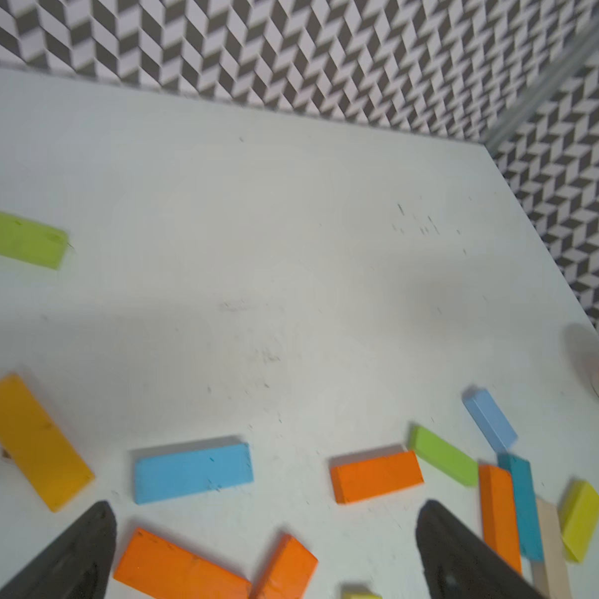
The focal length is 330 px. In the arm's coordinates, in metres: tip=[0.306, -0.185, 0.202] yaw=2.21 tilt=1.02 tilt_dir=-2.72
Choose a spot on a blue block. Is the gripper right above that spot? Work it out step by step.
Blue block: at (174, 475)
Spot straight below the gripper: (170, 516)
Offset right in the picture ≈ -0.002 m
Offset up in the picture ≈ 0.025 m
Picture right, in the arm's axes = (cos(yaw), sin(yaw)) = (cos(2.21), sin(2.21)) = (-0.597, 0.803)
Picture up, in the arm's axes = (-sin(yaw), cos(yaw)) = (-0.803, -0.597)
Move = offset right × picture right + offset up × picture up = -0.002 × (-0.597, 0.803) + 0.025 × (-0.803, -0.597) = (-0.019, -0.017) m
Goal = tip + move = (0.306, -0.185) + (-0.019, -0.017) = (0.287, -0.202) m
Length of the move = √((-0.019)² + (-0.017)²) = 0.025 m
Lined up (within 0.02 m)? 0.025 ≥ 0.02, so no
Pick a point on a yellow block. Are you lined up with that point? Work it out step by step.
Yellow block: at (58, 472)
Spot straight below the gripper: (170, 516)
Offset right in the picture ≈ -0.079 m
Offset up in the picture ≈ 0.023 m
Picture right, in the arm's axes = (cos(yaw), sin(yaw)) = (cos(2.21), sin(2.21)) = (-0.597, 0.803)
Picture up, in the arm's axes = (-sin(yaw), cos(yaw)) = (-0.803, -0.597)
Move = offset right × picture right + offset up × picture up = -0.079 × (-0.597, 0.803) + 0.023 × (-0.803, -0.597) = (0.029, -0.077) m
Goal = tip + move = (0.306, -0.185) + (0.029, -0.077) = (0.335, -0.262) m
Length of the move = √(0.029² + (-0.077)²) = 0.082 m
Lined up (within 0.02 m)? 0.082 ≥ 0.02, so no
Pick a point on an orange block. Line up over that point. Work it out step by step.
Orange block: at (374, 477)
Spot straight below the gripper: (170, 516)
Offset right in the picture ≈ 0.176 m
Offset up in the picture ≈ 0.030 m
Picture right, in the arm's axes = (cos(yaw), sin(yaw)) = (cos(2.21), sin(2.21)) = (-0.597, 0.803)
Picture up, in the arm's axes = (-sin(yaw), cos(yaw)) = (-0.803, -0.597)
Move = offset right × picture right + offset up × picture up = 0.176 × (-0.597, 0.803) + 0.030 × (-0.803, -0.597) = (-0.129, 0.123) m
Goal = tip + move = (0.306, -0.185) + (-0.129, 0.123) = (0.177, -0.062) m
Length of the move = √((-0.129)² + 0.123²) = 0.178 m
Lined up to begin with (within 0.02 m)? 0.178 ≥ 0.02, so no
